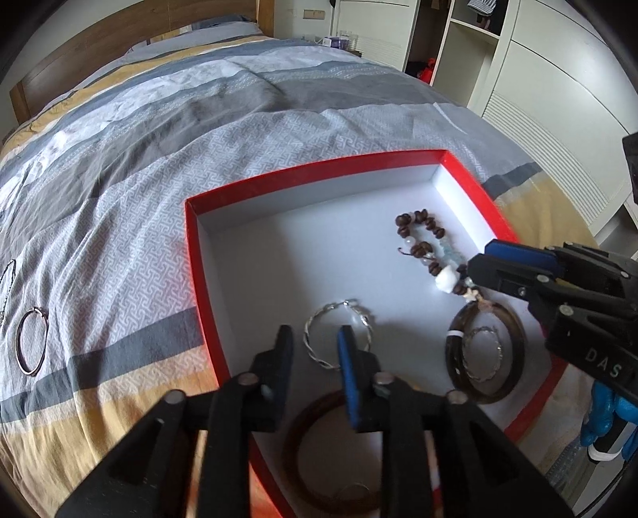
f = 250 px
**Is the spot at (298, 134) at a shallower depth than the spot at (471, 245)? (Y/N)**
N

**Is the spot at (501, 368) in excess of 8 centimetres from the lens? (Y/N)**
Y

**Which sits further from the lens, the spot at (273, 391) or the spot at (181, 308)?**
the spot at (181, 308)

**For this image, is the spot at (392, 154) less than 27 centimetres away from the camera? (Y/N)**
Y

